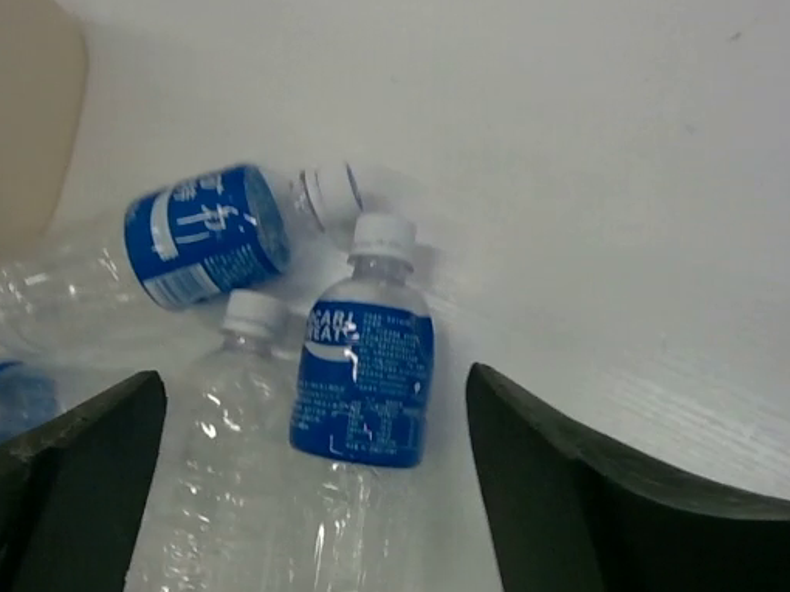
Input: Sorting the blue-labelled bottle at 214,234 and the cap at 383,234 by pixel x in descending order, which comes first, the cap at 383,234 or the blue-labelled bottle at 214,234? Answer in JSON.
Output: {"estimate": "the cap"}
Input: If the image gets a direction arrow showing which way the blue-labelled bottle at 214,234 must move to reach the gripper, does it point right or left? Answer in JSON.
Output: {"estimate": "right"}
